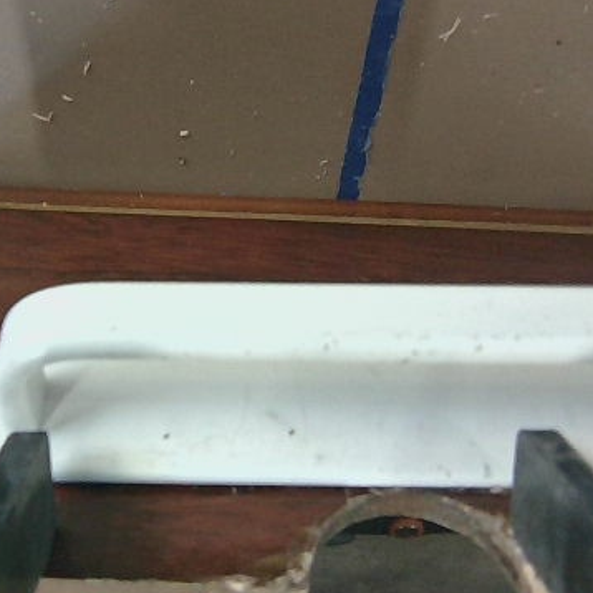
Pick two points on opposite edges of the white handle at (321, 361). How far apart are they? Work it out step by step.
Actual span ≈ 4.2 cm
Endpoints: (321, 486), (322, 285)
Apparent span = √((322 − 321)² + (486 − 285)²) = 201 px
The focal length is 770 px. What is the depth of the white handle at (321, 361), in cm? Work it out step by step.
Depth = focal length × actual span / apparent span = 770 × 4.2 / 201 = 16.1 cm
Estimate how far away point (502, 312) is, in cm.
15.2
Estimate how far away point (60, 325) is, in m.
0.15
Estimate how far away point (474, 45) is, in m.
0.29
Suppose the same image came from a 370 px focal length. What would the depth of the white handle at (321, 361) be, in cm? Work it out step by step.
Depth = focal length × actual span / apparent span = 370 × 4.2 / 201 = 7.7 cm
